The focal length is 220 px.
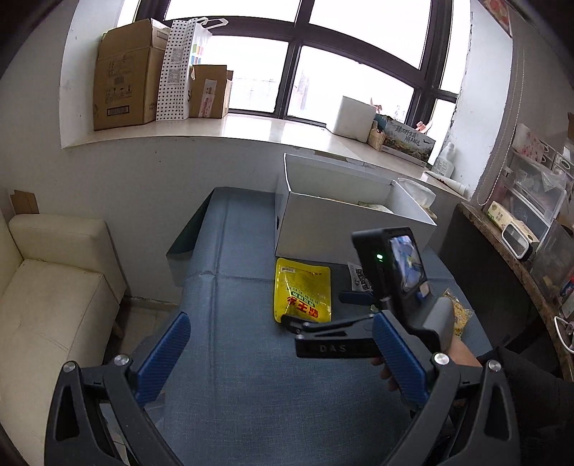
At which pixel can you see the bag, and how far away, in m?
(302,294), 0.290 m

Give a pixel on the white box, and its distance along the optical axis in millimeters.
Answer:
(337, 222), 328 millimeters

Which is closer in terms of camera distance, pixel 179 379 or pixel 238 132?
pixel 179 379

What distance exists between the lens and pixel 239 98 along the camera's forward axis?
0.846 metres

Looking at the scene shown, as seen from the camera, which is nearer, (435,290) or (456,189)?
(435,290)

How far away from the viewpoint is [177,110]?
58.6 cm

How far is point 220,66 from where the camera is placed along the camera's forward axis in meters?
0.536

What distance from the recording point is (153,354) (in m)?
0.069

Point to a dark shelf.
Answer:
(509, 251)

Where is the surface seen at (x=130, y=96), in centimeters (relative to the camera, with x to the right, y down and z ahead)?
(-49.4, -48.9, 45.2)

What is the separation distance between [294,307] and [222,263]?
13.7cm

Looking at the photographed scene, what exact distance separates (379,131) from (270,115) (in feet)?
1.639

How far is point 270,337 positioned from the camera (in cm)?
25.6

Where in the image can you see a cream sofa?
(47,298)

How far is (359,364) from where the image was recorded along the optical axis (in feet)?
0.799

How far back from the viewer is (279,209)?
0.385 m

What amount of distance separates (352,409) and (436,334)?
14.4cm

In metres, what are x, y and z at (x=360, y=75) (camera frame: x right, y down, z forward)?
(0.383, -0.862, 0.798)

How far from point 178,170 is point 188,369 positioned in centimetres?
46.7

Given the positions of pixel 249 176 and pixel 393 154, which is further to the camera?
pixel 393 154

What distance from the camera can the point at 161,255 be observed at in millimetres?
657
